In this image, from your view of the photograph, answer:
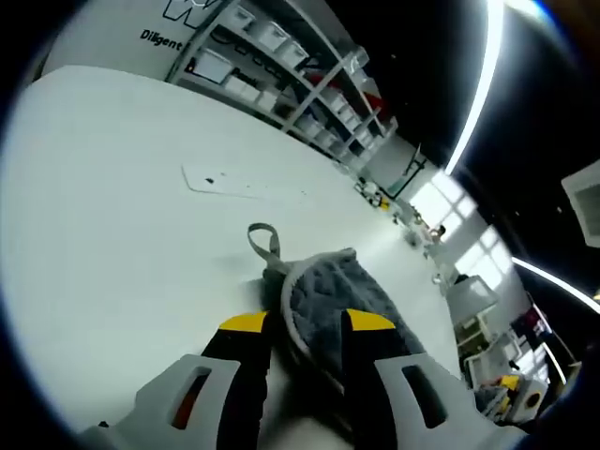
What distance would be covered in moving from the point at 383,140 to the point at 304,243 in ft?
16.756

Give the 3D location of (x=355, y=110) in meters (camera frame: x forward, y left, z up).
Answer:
(3.484, -1.067, 2.328)

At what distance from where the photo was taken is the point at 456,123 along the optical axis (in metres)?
2.574

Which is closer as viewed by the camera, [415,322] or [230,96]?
[415,322]

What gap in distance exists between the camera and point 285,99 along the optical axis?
2517 mm

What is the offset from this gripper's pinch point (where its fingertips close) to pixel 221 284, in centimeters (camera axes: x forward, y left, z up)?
(1.6, 6.0, 0.4)

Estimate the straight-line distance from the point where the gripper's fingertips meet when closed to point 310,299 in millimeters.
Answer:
20

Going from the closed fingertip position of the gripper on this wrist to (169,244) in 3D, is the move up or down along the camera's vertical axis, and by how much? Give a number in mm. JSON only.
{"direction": "up", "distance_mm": 35}

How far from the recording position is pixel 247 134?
0.502m

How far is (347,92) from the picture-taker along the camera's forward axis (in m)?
2.785

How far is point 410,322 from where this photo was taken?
30.2 centimetres

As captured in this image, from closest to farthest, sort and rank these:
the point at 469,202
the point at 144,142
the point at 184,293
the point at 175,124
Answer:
1. the point at 184,293
2. the point at 144,142
3. the point at 175,124
4. the point at 469,202

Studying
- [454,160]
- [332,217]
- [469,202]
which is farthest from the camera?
[469,202]

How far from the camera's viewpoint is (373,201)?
1.049 metres

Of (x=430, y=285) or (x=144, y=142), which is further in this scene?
(x=430, y=285)

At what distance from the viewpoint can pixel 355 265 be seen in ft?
0.822

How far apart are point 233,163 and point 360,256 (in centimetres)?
28.8

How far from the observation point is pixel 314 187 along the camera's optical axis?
1.707ft

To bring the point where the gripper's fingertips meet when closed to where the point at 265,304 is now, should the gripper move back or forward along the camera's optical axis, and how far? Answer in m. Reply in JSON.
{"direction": "forward", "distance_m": 0.029}

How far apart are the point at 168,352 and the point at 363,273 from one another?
0.762 ft

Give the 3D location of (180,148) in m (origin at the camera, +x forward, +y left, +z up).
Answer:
(0.233, 0.177, 0.109)

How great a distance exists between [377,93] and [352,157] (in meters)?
1.701

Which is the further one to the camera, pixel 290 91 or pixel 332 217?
pixel 290 91

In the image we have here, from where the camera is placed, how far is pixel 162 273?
0.109 meters

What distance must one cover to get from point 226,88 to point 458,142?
3.763m

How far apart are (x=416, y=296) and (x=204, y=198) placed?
0.517 metres

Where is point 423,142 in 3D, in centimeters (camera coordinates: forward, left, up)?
(446.3, -333.0, 229.0)
